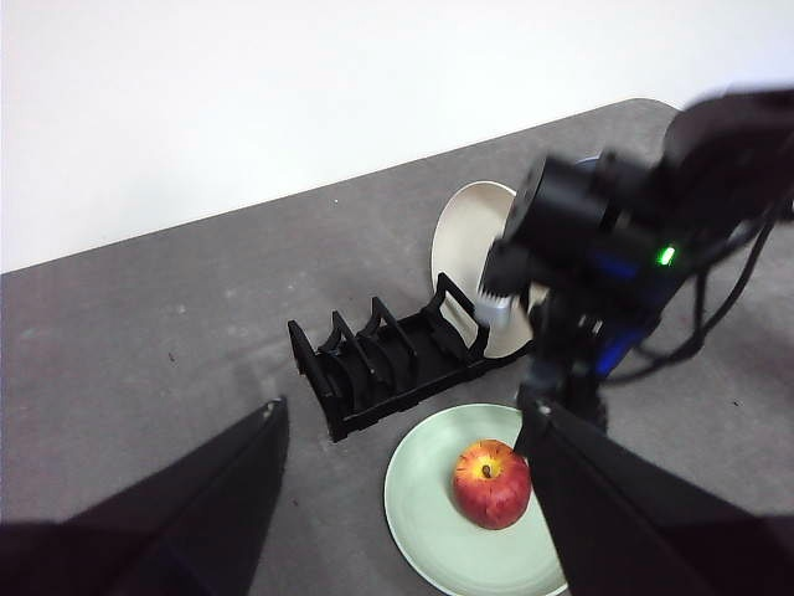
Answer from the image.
Depth-wise, along the approach, the green plate at pixel [467, 559] lies in front of the fingers by 27.7 centimeters.
To be level with the apple at pixel [491, 483], the gripper must still advance 29.1 centimeters.
Lining the jaws up with the apple at pixel [491, 483] requires a translation of 7.5 centimeters right and 25.2 centimeters down.
To reach the green plate at pixel [467, 559], the hand has to go right.
The gripper's vertical error to the green plate at pixel [467, 559], expressed in its own frame, is 32.3 centimeters down.
